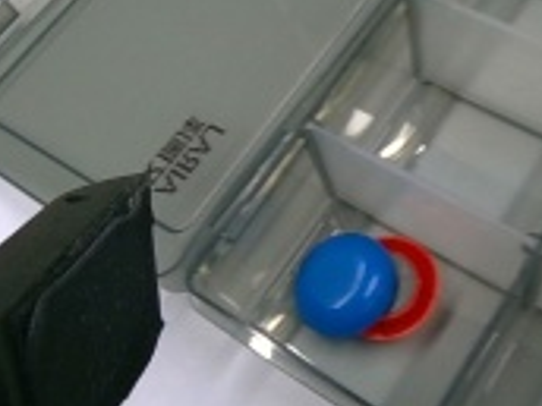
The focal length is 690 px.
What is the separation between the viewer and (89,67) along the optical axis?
248 mm

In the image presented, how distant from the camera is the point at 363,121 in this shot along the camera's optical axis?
212 mm

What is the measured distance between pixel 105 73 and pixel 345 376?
134 mm

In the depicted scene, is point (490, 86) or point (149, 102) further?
point (149, 102)

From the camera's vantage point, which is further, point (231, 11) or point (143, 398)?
point (231, 11)

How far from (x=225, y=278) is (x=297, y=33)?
0.286 feet

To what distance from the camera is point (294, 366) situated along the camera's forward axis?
0.483 ft

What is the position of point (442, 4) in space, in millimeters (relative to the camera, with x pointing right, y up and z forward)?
(45, 52, 175)

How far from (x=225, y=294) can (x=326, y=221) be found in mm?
36

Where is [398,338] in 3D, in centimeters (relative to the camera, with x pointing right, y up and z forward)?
(3.4, -3.6, 17.9)

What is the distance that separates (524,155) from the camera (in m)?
0.194

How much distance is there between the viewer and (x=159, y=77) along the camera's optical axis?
239mm

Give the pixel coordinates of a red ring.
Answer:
[411, 291]

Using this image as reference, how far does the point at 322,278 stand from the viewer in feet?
0.580

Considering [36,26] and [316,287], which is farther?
[36,26]

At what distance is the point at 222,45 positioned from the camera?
0.238 meters

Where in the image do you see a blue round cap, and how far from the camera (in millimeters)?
[345,287], 173 millimeters

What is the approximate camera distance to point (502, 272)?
165 mm

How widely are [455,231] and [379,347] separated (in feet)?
0.130
